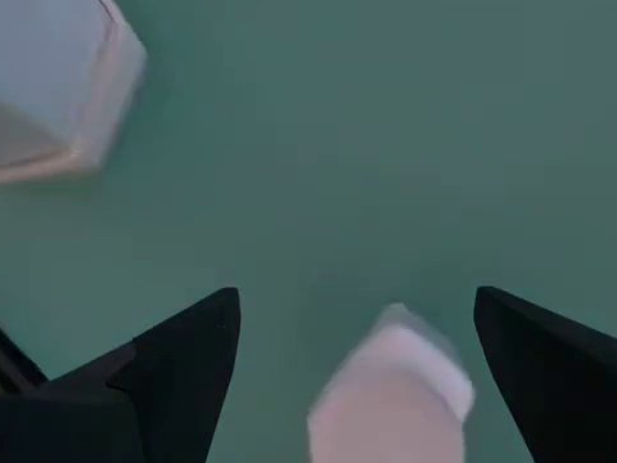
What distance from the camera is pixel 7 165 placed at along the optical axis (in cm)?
21.7

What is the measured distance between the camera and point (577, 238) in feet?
0.565

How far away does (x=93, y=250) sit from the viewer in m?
0.221

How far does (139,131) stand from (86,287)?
8.6 centimetres

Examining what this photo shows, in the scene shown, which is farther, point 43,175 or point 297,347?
point 43,175

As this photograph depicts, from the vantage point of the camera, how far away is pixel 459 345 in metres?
0.180

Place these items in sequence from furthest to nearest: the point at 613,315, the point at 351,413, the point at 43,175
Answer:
the point at 43,175
the point at 613,315
the point at 351,413

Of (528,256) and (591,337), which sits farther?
(528,256)

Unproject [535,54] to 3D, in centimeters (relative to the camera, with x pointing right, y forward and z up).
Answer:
(10.0, 18.0, 7.8)

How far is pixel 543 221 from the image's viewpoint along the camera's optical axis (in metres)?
0.176

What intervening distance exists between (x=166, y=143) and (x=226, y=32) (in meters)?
0.064

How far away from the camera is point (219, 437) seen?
20.1 centimetres

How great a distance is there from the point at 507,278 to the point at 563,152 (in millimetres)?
59

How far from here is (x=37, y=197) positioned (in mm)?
230

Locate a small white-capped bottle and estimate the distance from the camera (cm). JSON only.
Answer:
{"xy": [393, 391], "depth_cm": 11.3}

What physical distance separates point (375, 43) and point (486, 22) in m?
0.050

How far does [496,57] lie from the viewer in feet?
0.600

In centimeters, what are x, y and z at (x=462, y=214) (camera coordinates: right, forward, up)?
(6.8, 18.3, 0.8)
